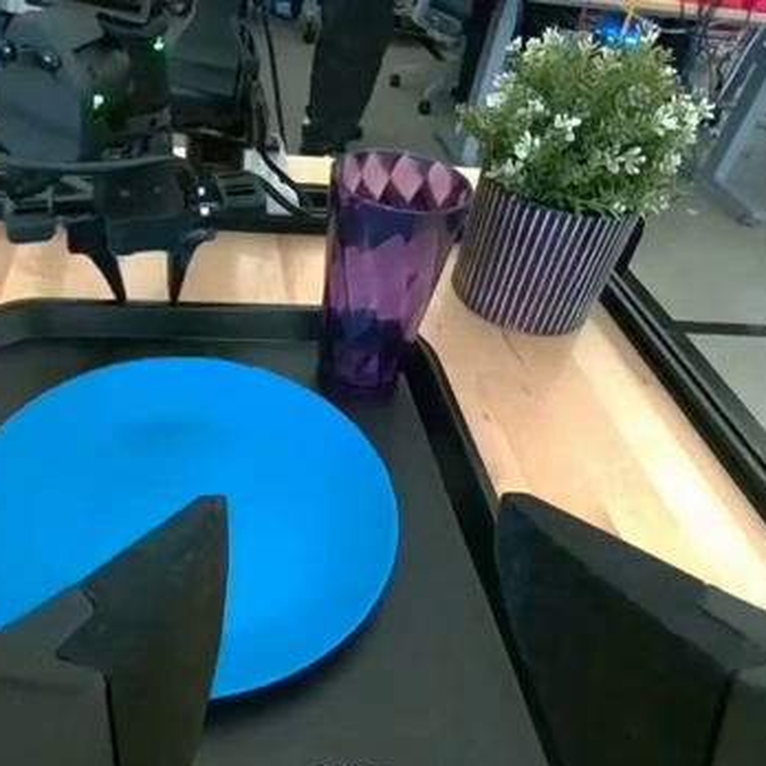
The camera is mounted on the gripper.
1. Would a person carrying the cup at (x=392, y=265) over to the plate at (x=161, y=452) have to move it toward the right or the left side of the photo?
left
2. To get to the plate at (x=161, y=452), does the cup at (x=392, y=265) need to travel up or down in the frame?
down
